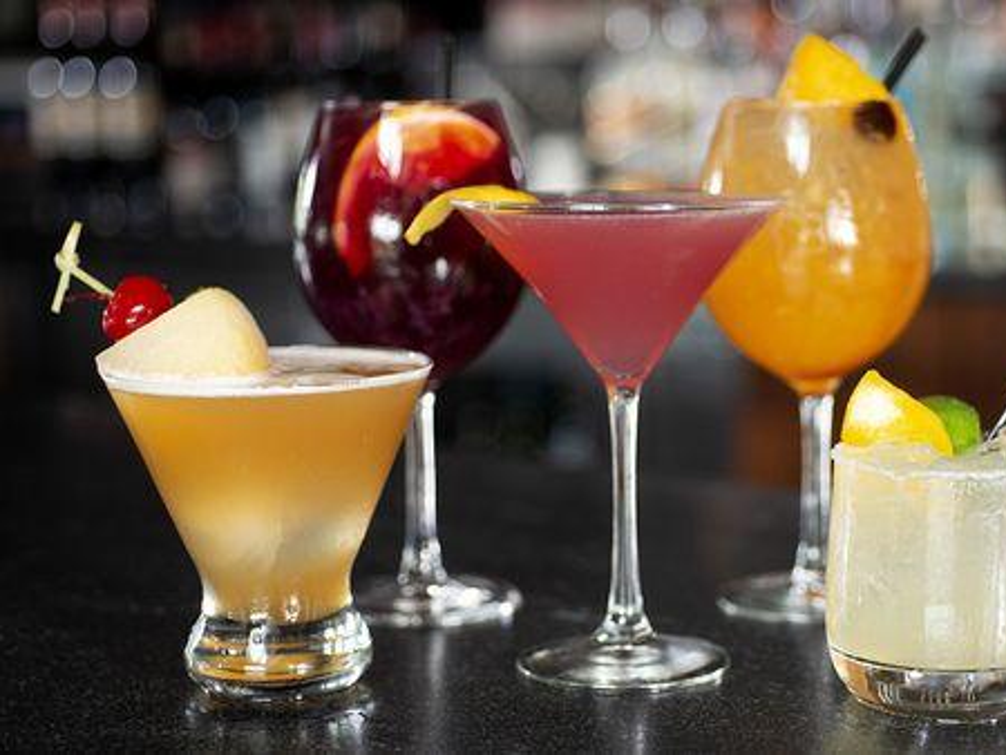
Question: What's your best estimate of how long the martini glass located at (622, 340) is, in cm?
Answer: 18.4 cm

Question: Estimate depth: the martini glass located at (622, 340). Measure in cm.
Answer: 115.9 cm

